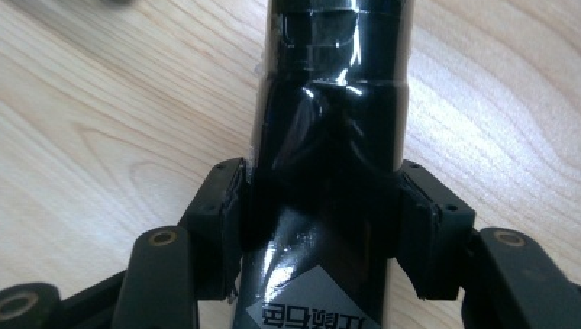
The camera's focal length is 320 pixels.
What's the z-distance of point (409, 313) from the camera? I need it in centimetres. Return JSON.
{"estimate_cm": 12.9}
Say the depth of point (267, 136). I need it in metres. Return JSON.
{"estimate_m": 0.079}
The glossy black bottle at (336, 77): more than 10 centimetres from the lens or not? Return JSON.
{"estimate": false}
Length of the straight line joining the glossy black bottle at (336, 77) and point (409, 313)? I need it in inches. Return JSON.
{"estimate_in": 4.2}
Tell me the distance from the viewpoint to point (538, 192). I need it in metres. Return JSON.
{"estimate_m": 0.122}
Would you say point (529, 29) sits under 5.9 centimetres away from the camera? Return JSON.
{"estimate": false}
